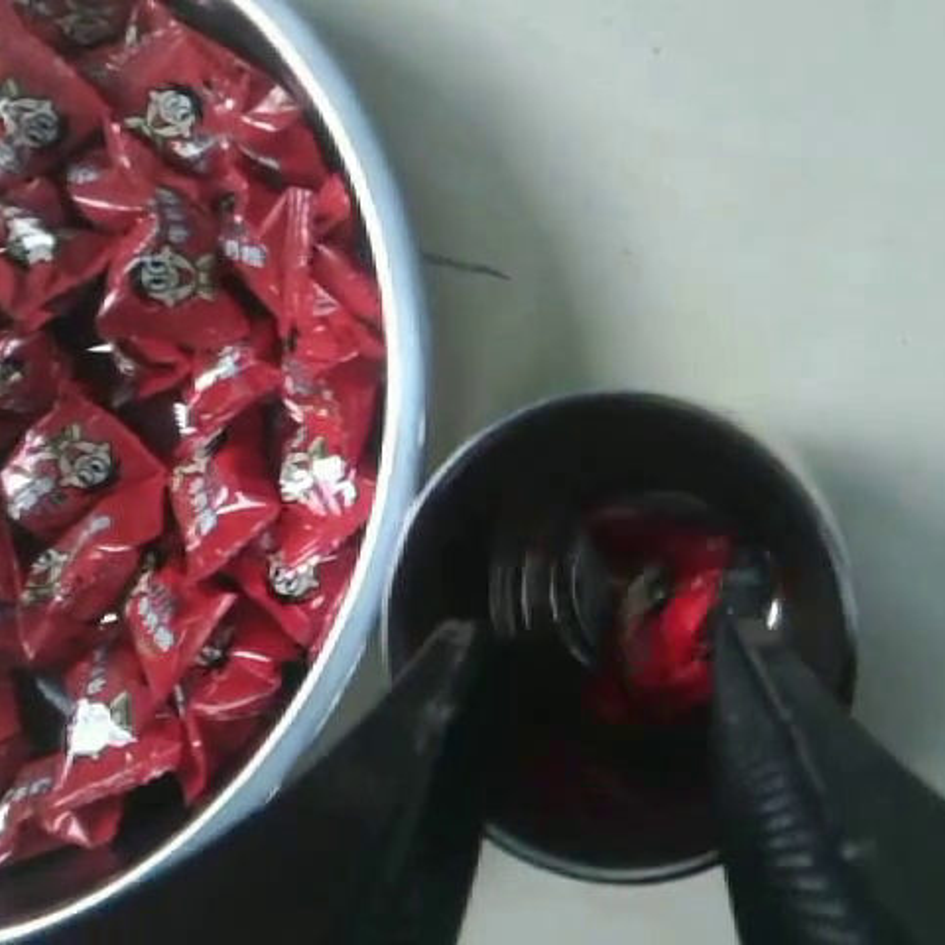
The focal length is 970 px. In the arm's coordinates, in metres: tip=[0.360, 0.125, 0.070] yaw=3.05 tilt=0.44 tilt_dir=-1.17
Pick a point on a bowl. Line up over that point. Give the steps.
Bowl: at (36, 896)
Where the gripper would land: (664, 624)
Gap right in the image ≈ -0.126 m
Gap up in the image ≈ -0.061 m
Image right, in the arm's axes = (cos(yaw), sin(yaw)) = (cos(3.05), sin(3.05)) = (-0.996, 0.091)
Image up, in the arm's axes = (-sin(yaw), cos(yaw)) = (-0.091, -0.996)
Move = gap right · image right + gap up · image up = -0.126 · (-0.996, 0.091) + (-0.061) · (-0.091, -0.996) = (0.131, 0.049) m
Goal = tip + move = (0.360, 0.125) + (0.131, 0.049) = (0.491, 0.174) m
Length of the move = √(0.131² + 0.049²) = 0.140 m
Lined up before moving (within 0.02 m)? 0.140 ≥ 0.02, so no
